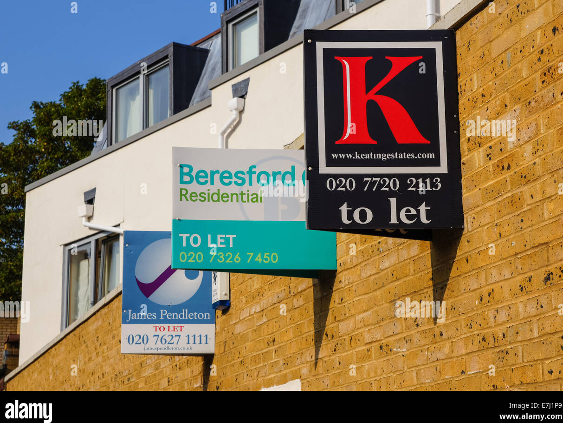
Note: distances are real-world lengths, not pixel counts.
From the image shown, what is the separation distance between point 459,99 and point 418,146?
1.57 ft

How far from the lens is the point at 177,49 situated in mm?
17940

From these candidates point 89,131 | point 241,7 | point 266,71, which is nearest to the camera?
point 266,71

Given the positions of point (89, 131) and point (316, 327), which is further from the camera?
point (89, 131)

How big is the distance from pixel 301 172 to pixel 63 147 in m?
26.3

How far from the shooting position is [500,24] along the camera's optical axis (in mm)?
6101

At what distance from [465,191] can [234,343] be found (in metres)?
4.82

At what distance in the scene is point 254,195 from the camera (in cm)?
826

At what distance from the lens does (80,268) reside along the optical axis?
18.4 metres

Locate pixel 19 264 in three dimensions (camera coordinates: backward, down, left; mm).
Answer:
(-30990, 1777, 8753)

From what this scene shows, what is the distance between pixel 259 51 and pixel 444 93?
9.25 m

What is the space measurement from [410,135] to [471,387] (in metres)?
1.74

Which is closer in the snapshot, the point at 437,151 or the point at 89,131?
the point at 437,151

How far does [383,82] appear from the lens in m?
6.44

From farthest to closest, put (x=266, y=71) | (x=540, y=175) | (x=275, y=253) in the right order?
(x=266, y=71)
(x=275, y=253)
(x=540, y=175)

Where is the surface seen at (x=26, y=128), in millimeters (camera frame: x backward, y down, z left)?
(-34144, -3035, 9406)

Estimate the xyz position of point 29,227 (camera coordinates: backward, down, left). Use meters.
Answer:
(-19.65, 0.33, 5.35)

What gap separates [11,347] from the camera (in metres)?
23.9

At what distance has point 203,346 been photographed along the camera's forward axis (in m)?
11.0

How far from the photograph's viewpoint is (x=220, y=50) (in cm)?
1823

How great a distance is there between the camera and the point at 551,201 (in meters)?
5.41

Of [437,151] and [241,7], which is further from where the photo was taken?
[241,7]
